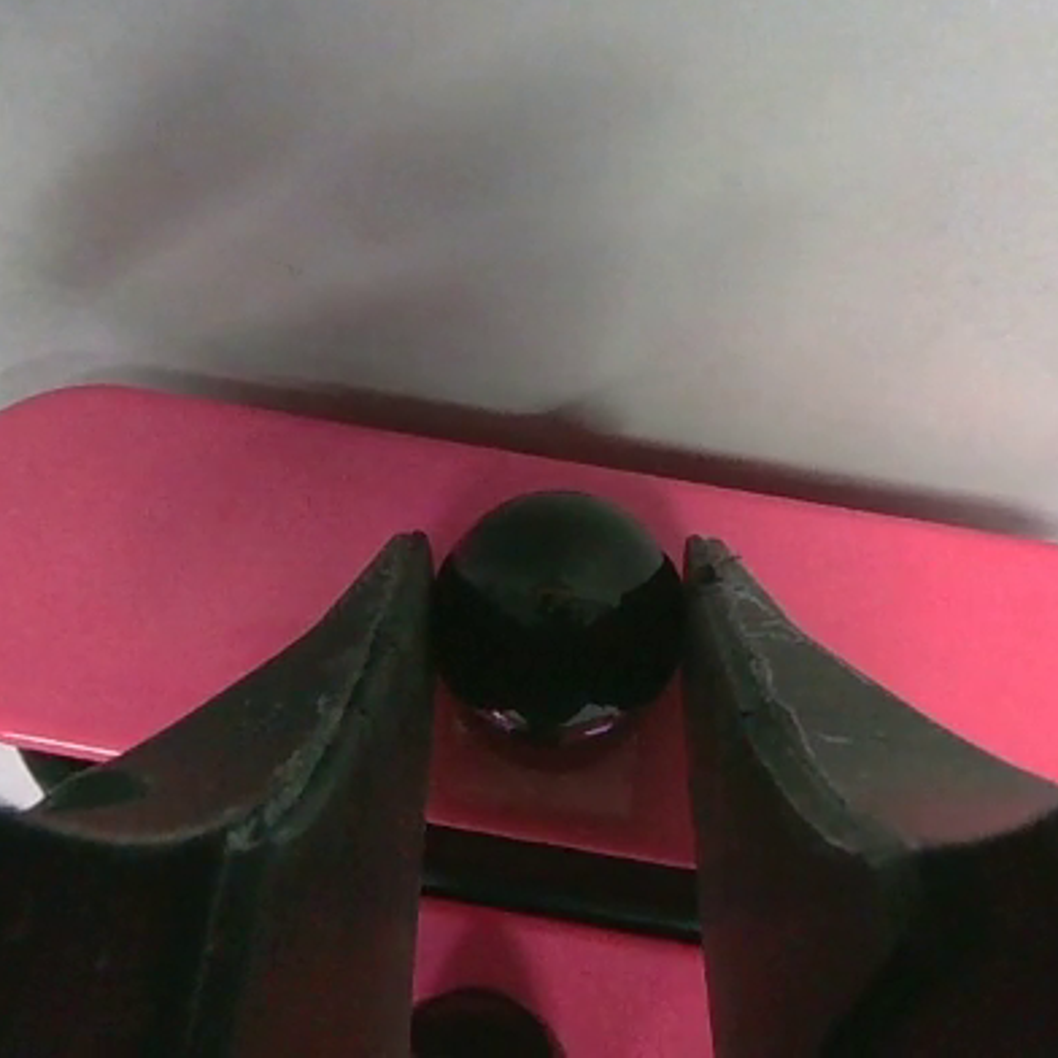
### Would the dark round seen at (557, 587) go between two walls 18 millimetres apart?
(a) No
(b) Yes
(a) No

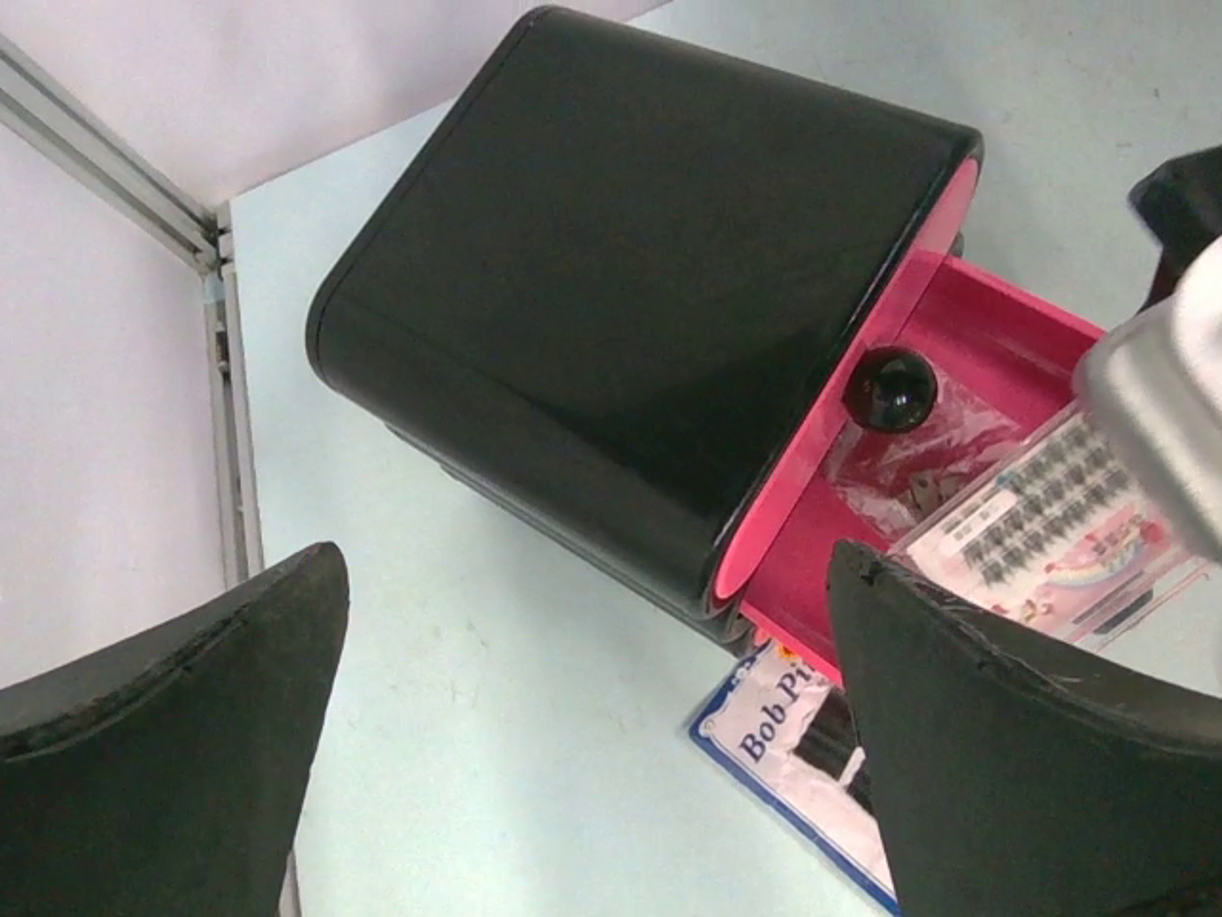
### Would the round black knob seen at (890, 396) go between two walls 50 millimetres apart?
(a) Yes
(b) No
(a) Yes

